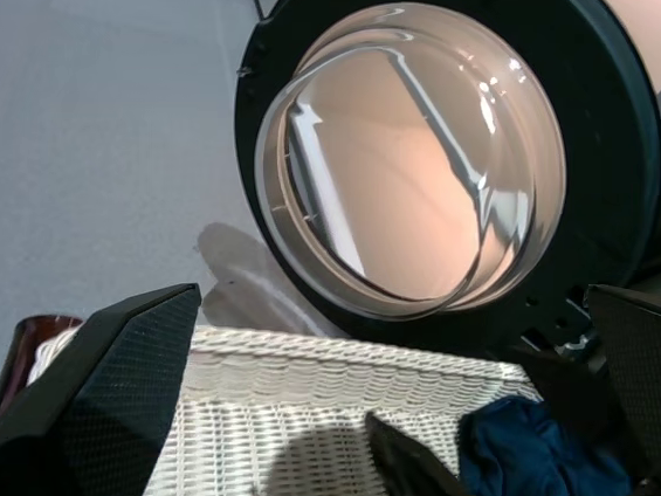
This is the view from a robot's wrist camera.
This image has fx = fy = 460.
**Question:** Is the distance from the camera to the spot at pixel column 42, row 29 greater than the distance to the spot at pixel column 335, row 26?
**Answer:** Yes

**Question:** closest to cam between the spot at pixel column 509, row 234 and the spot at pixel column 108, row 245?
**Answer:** The spot at pixel column 509, row 234

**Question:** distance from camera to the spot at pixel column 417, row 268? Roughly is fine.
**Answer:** Approximately 17 inches

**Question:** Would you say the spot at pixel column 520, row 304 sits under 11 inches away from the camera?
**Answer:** No

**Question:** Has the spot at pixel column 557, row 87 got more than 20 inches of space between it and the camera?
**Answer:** No

